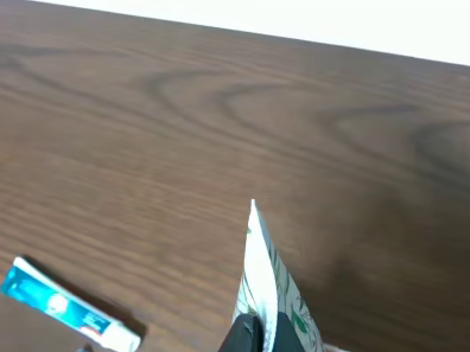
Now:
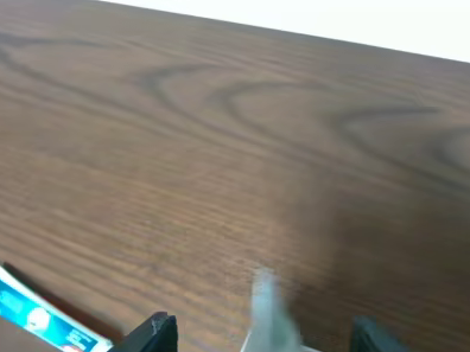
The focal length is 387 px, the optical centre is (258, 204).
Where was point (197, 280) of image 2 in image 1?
[200, 267]
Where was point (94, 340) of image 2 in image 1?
[107, 321]
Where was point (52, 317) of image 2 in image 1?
[70, 302]
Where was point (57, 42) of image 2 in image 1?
[67, 51]
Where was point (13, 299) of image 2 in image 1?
[34, 287]
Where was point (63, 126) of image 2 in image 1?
[74, 129]
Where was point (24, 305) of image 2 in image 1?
[44, 292]
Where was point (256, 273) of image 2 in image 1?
hidden
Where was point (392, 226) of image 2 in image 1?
[378, 216]
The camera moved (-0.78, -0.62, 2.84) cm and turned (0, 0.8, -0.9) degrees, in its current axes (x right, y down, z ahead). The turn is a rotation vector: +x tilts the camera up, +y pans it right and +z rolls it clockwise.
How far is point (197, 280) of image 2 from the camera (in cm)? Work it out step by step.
In image 1: (200, 267)
Lens distortion: small
Without the rotation = (200, 267) rotated by (0, -0.8, 0.9) degrees = (193, 266)
Shift in y = 266 - 280 = -14 px
Pixels from centre = 266 - 204 = 62 px
Depth = (focal length * move down - pixels from centre * move ahead) / shift = (387 * (-0.62) - 62 * 2.84) / (-14) = (-239.94 - 176.08) / (-14) = -416.02 / (-14) = 29.7 cm
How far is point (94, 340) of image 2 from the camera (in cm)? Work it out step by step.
In image 1: (107, 321)
Lens distortion: small
Without the rotation = (107, 321) rotated by (0, -0.8, 0.9) degrees = (99, 319)
Shift in y = 319 - 340 = -21 px
Pixels from centre = 319 - 204 = 115 px
Depth = (focal length * move down - pixels from centre * move ahead) / shift = (387 * (-0.62) - 115 * 2.84) / (-21) = (-239.94 - 326.6) / (-21) = -566.54 / (-21) = 27.0 cm
